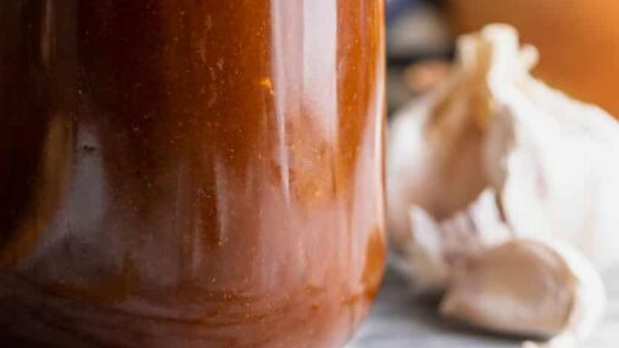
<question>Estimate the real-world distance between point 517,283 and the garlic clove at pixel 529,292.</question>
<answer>0.3 centimeters</answer>
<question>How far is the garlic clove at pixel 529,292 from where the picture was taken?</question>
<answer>51.4 centimeters</answer>
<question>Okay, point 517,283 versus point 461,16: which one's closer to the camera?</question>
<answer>point 517,283</answer>
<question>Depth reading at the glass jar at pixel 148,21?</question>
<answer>46.1 centimeters</answer>
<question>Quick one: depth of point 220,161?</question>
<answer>46.7 centimeters</answer>
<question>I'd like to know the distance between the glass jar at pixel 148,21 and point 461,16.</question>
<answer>21.5 centimeters</answer>
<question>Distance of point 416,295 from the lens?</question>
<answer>53.8 centimeters</answer>
